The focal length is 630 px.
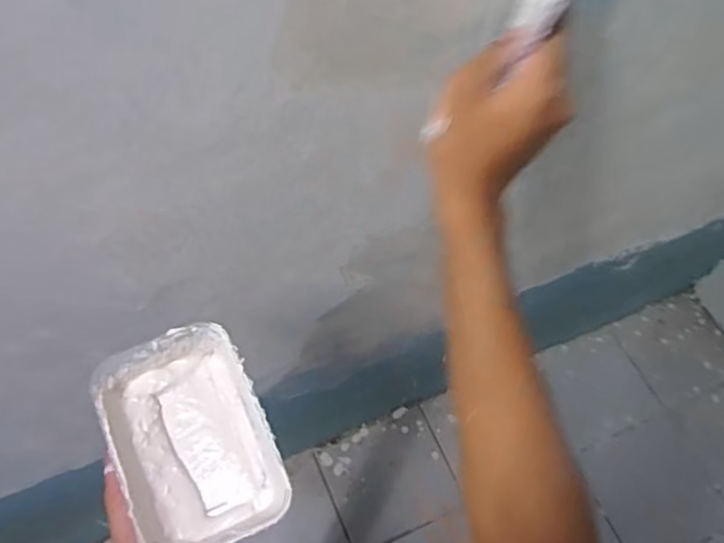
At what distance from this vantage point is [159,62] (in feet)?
1.270

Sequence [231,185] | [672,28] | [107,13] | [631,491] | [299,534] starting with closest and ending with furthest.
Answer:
[107,13] → [231,185] → [672,28] → [299,534] → [631,491]

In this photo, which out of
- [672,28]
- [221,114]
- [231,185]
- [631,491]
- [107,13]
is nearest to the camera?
[107,13]

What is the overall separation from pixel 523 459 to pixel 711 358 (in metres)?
1.456

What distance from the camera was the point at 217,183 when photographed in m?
0.518

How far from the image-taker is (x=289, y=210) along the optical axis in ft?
1.928

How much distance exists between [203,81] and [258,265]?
0.274 metres

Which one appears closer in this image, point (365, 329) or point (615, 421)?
point (365, 329)

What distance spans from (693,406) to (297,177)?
1.385 meters

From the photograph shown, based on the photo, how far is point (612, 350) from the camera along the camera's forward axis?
1.616 metres

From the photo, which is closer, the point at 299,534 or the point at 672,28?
the point at 672,28

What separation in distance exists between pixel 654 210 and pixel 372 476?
83.6cm

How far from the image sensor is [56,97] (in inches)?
14.88

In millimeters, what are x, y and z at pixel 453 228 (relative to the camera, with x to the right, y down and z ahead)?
(56, -26, 387)

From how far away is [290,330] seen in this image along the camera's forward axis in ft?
2.744

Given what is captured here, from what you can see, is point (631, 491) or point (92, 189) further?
point (631, 491)

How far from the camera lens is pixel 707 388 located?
1.557m

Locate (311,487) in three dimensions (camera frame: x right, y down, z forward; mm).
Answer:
(-115, 486, 1402)

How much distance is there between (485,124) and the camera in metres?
0.366

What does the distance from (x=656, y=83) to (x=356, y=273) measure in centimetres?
39.0

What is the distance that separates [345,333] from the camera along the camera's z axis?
0.936m

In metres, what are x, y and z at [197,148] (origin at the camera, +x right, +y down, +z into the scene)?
(-0.123, -0.092, 0.466)

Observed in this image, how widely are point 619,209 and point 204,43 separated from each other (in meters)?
0.800
